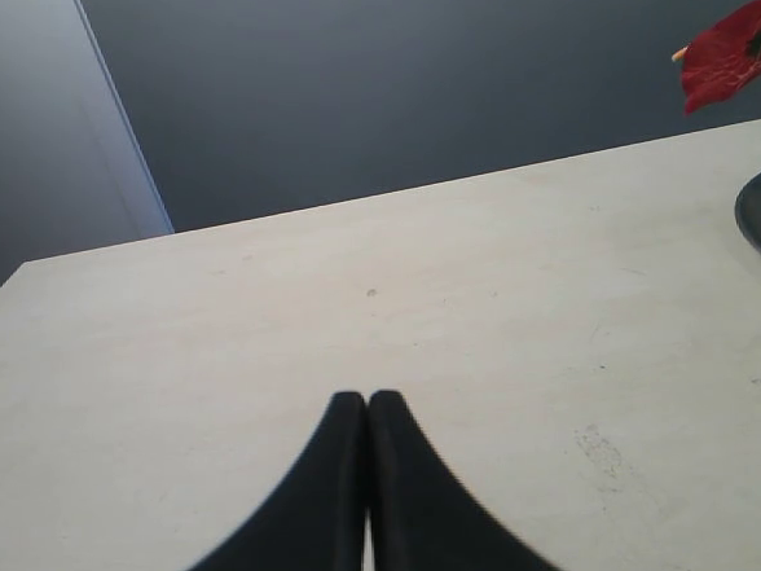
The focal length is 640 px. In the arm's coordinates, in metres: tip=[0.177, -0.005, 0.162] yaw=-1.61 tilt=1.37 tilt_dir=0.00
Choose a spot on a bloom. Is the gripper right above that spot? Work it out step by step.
Bloom: at (729, 53)
Where the gripper would land: below the image
Error right in the image ≈ 0.243 m
Error up in the image ≈ 0.367 m
Image right, in the arm's axes = (cos(yaw), sin(yaw)) = (cos(-1.61), sin(-1.61)) = (-0.039, -0.999)
Image up, in the arm's axes = (-sin(yaw), cos(yaw)) = (0.999, -0.039)
Move = error right × image right + error up × image up = 0.243 × (-0.039, -0.999) + 0.367 × (0.999, -0.039) = (0.357, -0.257) m
New position = tip + move = (0.177, -0.005) + (0.357, -0.257) = (0.534, -0.262) m
Length of the move = √(0.357² + (-0.257)²) = 0.440 m
Lined up (within 0.02 m)? 0.440 ≥ 0.02, so no
